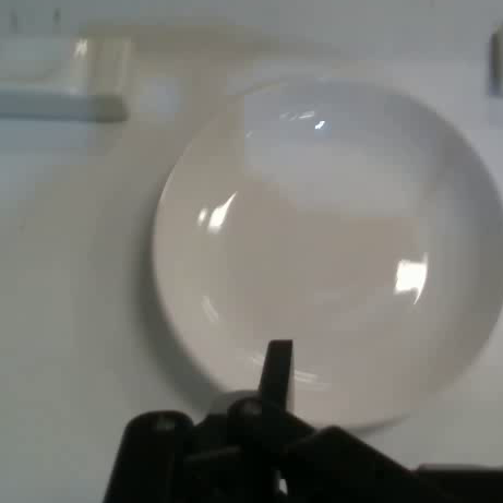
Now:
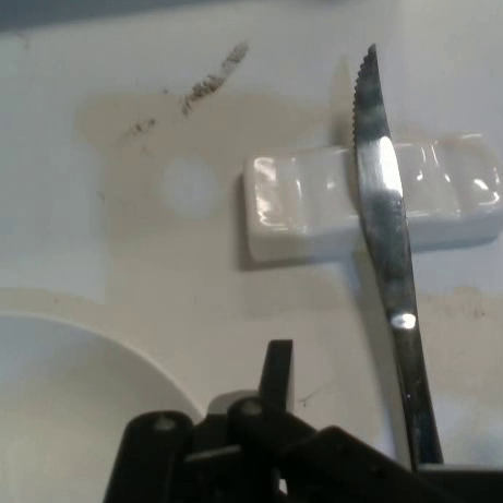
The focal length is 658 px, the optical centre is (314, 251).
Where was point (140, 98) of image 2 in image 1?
out of view
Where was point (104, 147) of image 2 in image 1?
[403, 1]
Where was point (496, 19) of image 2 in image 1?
out of view
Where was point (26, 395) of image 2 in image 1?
[366, 138]
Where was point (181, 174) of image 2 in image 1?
[453, 27]
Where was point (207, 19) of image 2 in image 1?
out of view
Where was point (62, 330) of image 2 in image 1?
[398, 100]
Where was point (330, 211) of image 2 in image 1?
out of view
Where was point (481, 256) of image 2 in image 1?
out of view
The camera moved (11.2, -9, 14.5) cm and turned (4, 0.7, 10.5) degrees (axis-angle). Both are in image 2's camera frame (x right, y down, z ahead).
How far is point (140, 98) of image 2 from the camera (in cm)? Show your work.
Match in image 1: out of view, so can't triangulate
Estimated depth: about 28.9 cm
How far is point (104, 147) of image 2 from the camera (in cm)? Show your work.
Match in image 1: (403, 1)
Lens distortion: small
Corrected for the turn = (403, 1) rotated by (-4, -0.7, -10.5) degrees = (351, 41)
Parallax in x = 351 - 104 = 247 px
Pixels from centre = 351 - 314 = 37 px
Depth = (focal length * move right - pixels from centre * move ahead) / parallax = (658 * 11.2 - 37 * 14.5) / 247 = (7369.6 - 536.5) / 247 = 6833.1 / 247 = 27.7 cm
